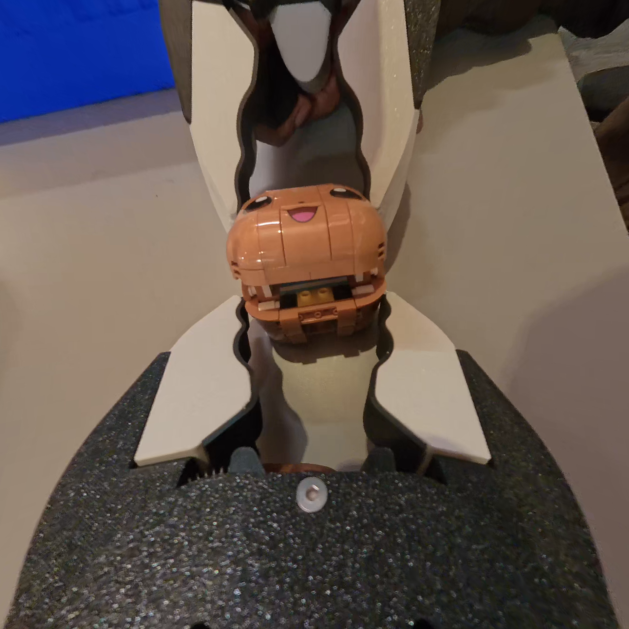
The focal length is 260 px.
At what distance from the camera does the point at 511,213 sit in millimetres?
167

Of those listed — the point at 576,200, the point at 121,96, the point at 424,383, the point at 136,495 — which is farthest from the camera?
the point at 121,96

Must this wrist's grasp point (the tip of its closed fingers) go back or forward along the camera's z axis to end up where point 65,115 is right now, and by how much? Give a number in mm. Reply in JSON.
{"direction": "forward", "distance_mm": 93}

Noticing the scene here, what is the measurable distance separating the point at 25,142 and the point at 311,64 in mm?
271

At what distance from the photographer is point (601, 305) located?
0.145 m

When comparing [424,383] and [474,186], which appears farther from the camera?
[474,186]

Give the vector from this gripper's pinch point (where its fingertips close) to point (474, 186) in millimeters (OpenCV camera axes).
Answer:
(107, -76, 32)

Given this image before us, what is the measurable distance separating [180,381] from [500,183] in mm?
217

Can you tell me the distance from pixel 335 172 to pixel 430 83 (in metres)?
0.113

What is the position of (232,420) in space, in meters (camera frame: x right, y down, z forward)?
(-0.021, 0.027, 0.067)

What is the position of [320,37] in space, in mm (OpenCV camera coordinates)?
(3, -126, 120)

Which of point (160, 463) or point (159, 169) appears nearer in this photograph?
point (160, 463)

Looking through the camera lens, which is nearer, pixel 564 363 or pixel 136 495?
pixel 136 495

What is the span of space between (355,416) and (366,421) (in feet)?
0.215

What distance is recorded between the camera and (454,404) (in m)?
0.071

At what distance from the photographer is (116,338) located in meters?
0.164

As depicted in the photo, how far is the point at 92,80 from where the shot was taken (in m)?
0.219

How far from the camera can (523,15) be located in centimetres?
20.1

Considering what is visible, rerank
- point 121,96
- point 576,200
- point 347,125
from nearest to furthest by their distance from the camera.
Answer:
point 576,200
point 347,125
point 121,96

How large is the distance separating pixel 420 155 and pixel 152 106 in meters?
0.231

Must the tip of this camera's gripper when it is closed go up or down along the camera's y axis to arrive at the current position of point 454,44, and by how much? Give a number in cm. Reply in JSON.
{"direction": "up", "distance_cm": 21.5}

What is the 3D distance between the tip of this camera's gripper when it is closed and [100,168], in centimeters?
21.3

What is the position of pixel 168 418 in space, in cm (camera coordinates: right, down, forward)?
(-3.7, 2.7, 6.8)

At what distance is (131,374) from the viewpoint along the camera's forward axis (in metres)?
0.156

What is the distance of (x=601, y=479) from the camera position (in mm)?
120

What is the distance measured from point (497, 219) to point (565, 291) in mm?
57

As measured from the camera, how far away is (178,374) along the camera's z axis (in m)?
0.080
